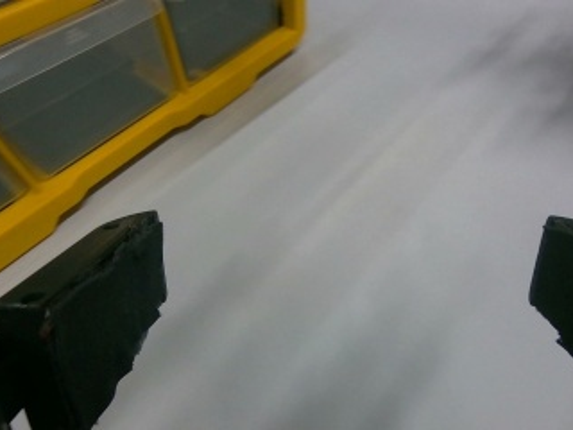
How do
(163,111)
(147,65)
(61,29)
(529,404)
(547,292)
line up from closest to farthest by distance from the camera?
(547,292)
(529,404)
(61,29)
(147,65)
(163,111)

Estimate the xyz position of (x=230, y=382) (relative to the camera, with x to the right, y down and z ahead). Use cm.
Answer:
(-2.9, 8.6, 20.2)

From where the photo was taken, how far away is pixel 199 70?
304mm

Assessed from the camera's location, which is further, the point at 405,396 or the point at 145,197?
the point at 145,197

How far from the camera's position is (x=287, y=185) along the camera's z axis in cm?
27.7

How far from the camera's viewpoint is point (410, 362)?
0.203 m

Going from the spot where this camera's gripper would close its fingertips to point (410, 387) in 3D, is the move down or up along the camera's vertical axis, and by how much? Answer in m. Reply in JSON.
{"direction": "down", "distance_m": 0.081}

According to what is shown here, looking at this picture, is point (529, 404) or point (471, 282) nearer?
point (529, 404)

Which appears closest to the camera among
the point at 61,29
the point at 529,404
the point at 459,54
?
the point at 529,404

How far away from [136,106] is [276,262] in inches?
5.87

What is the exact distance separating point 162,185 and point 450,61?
0.921ft

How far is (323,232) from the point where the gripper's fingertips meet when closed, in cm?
14.0

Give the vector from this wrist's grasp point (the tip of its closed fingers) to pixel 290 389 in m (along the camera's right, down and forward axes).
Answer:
(-0.014, 0.082, 0.086)

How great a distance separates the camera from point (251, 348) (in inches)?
8.35

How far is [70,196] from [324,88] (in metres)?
0.214

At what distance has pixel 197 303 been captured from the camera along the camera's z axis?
229mm

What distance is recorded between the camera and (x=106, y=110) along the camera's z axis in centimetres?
26.3

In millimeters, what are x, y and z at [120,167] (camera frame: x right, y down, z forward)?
(-121, -35, 294)

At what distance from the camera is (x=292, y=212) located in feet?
0.864

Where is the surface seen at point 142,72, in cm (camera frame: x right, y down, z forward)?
(-9.7, -9.6, 26.8)

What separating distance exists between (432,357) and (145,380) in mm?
151

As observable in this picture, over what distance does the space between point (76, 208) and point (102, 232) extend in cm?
21.4

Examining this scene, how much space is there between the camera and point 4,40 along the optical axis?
19.4cm

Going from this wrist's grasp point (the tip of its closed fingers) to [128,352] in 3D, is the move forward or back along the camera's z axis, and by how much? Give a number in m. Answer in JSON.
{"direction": "back", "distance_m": 0.031}

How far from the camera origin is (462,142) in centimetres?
29.3

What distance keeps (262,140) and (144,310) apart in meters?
0.231
